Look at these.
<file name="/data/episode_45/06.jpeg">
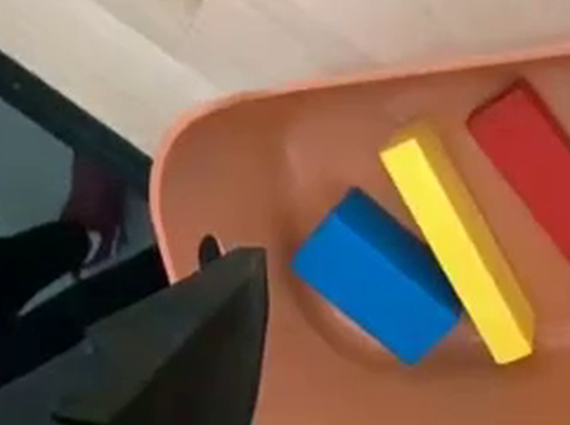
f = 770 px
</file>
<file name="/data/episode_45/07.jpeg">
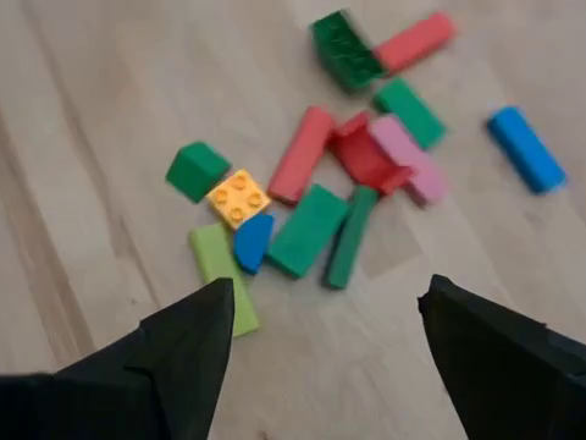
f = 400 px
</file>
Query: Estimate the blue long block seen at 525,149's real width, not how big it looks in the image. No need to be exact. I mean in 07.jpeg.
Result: about 1 in
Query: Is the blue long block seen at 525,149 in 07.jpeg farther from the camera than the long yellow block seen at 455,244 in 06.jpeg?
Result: yes
